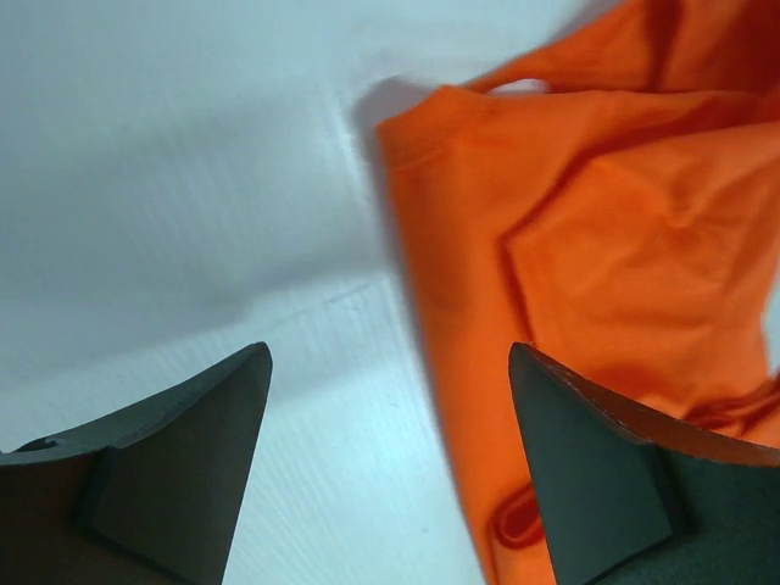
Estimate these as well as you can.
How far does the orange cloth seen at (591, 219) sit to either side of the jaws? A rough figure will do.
Estimate: 8 cm right.
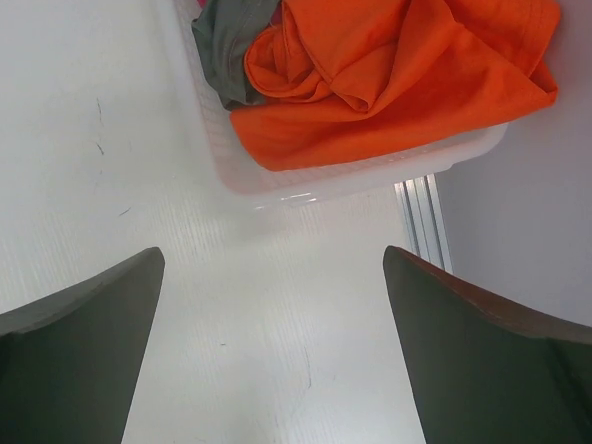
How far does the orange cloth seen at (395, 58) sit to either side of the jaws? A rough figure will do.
Estimate: 9 cm right.
